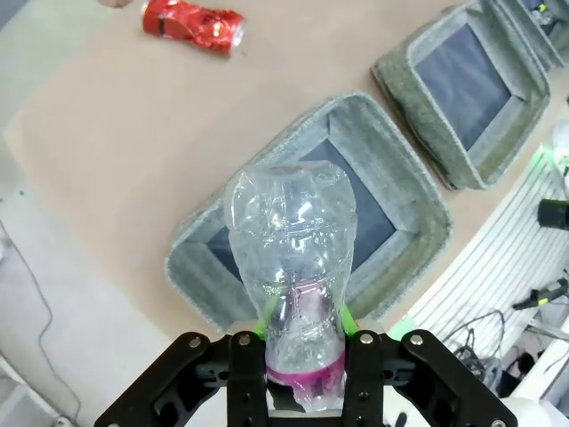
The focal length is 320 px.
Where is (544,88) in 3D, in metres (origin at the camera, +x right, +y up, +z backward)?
(0.451, 0.229, -0.400)

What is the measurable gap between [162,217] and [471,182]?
1.322 feet

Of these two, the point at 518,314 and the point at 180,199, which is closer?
the point at 180,199

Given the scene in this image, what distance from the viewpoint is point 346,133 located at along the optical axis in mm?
395

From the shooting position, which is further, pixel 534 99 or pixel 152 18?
pixel 534 99

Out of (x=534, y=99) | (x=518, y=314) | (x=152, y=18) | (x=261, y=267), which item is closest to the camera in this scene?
(x=261, y=267)

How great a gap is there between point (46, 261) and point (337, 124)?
1.344 metres

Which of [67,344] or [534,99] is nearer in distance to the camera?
[534,99]

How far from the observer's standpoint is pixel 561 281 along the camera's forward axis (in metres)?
0.723

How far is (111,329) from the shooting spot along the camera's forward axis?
1184 millimetres

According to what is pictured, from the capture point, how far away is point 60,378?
3.793 ft

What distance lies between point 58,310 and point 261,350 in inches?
58.27

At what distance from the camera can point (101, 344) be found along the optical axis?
1.182m

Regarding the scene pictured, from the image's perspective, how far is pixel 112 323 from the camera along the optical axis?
3.880ft

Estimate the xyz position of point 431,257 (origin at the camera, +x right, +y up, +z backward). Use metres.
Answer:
(0.176, -0.047, -0.366)

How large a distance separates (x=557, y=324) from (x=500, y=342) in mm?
233

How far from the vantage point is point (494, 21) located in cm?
39.2

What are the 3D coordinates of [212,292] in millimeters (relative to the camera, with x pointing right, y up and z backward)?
(-90, -88, -376)

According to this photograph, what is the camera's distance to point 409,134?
423 mm

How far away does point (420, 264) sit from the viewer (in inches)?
14.71

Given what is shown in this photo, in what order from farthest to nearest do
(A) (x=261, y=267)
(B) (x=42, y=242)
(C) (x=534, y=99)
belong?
(B) (x=42, y=242)
(C) (x=534, y=99)
(A) (x=261, y=267)

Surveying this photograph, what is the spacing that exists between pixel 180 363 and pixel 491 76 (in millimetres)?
601

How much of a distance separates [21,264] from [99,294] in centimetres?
42.5
